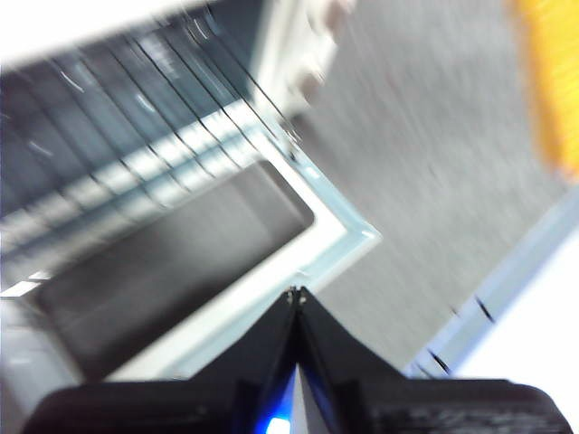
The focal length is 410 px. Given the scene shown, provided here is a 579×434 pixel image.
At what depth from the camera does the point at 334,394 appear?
70mm

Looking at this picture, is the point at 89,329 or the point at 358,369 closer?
the point at 358,369

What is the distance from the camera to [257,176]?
1.394 ft

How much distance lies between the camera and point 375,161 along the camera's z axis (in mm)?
471

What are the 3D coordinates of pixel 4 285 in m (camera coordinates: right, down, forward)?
(-0.234, 0.054, 0.330)

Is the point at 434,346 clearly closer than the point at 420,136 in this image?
Yes

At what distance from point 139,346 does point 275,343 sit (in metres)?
0.282

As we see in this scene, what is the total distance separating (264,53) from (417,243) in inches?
9.77

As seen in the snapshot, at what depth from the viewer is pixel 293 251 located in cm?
35.4

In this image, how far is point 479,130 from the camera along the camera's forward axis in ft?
1.748

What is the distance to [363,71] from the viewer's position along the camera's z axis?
1.734 ft

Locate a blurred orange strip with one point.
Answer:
[546,81]

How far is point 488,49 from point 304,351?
64.5 cm

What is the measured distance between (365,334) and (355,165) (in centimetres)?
18.7

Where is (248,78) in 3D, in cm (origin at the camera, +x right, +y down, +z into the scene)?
(-4.2, -12.2, 36.1)

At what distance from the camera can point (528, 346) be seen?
1.358ft

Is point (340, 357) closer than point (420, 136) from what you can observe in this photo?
Yes

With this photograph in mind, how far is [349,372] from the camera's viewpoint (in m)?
0.079
